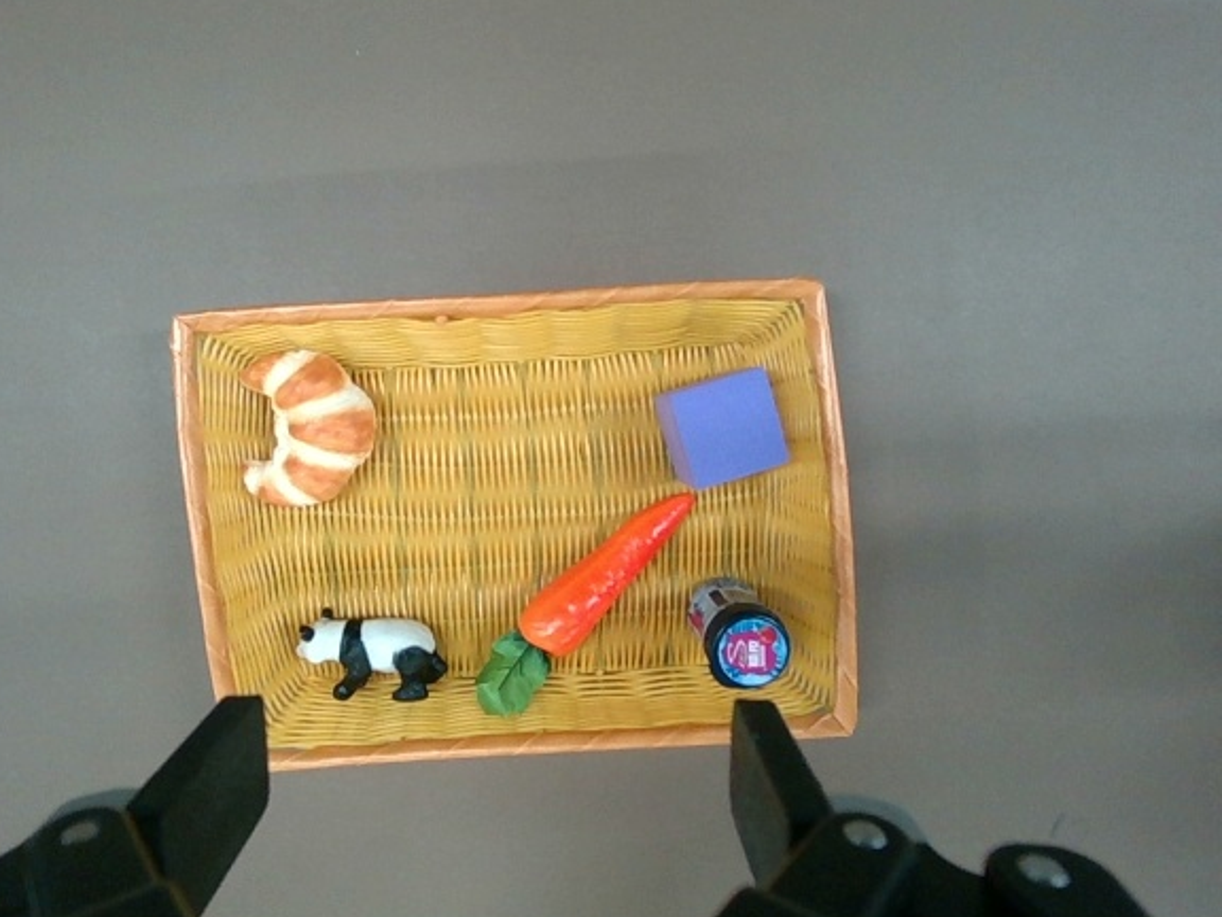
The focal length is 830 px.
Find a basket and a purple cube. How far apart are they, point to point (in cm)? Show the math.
Basket: at (522, 446), depth ≈ 55.6 cm
Purple cube: at (720, 421), depth ≈ 49.3 cm
Difference in the image plane ≈ 12.1 cm
Depth difference = 55.6 - 49.3 = 6.3 cm
Distance = sqrt(difference in the image plane^2 + depth difference^2) = sqrt(12.1^2 + 6.3^2) = 13.6 cm
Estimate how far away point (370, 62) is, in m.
0.545
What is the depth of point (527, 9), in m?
0.544
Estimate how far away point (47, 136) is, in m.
0.543
